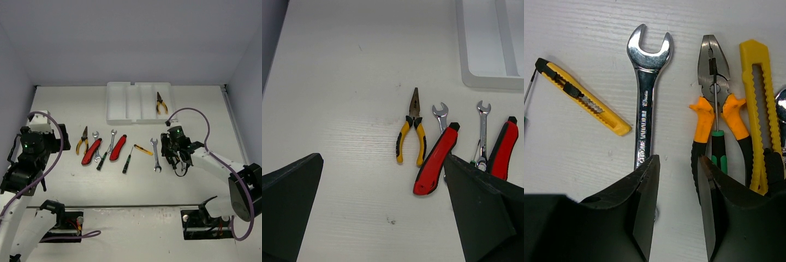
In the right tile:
A ruler laid along the small yellow cutter located at 581,97 would read about 0.102 m.
The camera depth at the orange-handled pliers located at 734,117 is 0.169 m.
The width across the small yellow cutter located at 581,97 works out to 0.014 m.
